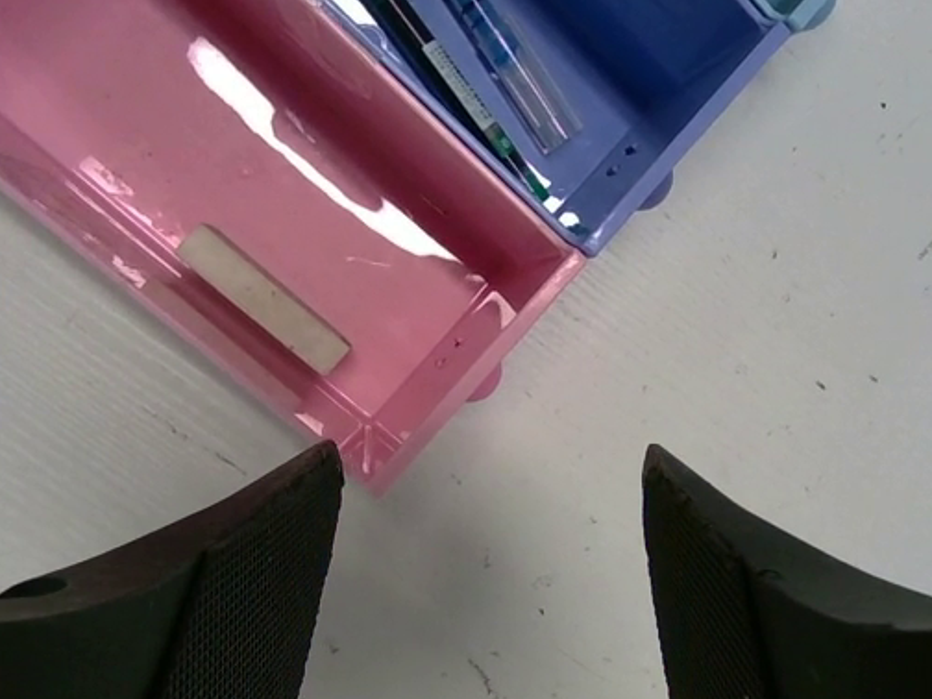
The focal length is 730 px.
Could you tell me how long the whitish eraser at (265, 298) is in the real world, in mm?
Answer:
Approx. 54 mm.
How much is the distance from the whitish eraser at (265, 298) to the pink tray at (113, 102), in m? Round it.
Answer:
Approx. 0.07 m.
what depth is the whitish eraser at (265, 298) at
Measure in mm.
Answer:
Approx. 205 mm.
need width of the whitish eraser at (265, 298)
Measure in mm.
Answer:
Approx. 13 mm.
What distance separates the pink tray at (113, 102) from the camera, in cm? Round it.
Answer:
Approx. 21 cm.
